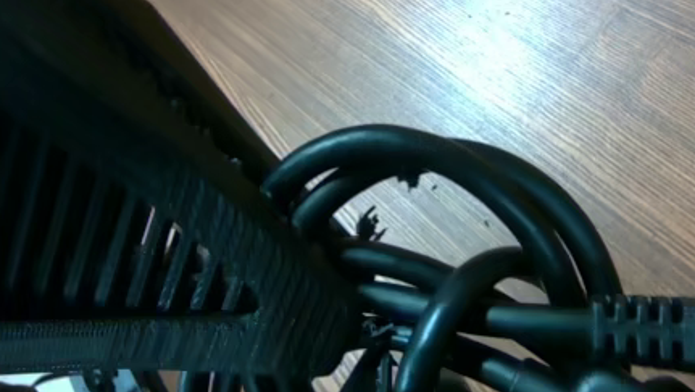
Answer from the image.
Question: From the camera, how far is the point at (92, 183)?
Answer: 0.081 m

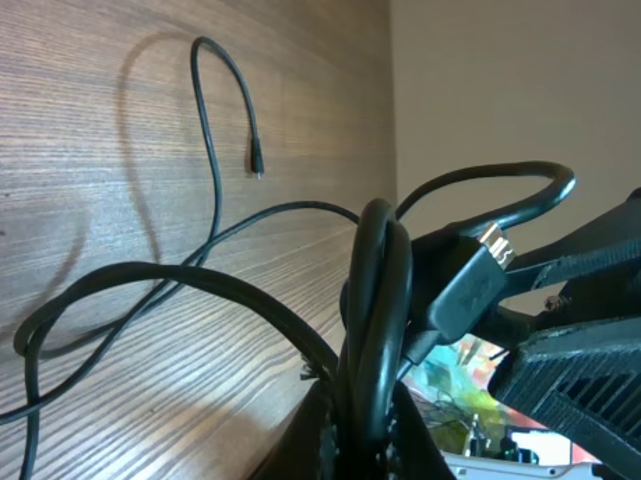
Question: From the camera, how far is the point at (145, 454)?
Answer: 0.376 m

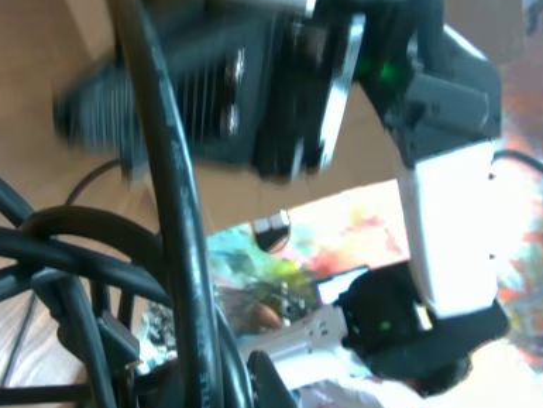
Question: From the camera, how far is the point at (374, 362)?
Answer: 0.418 m

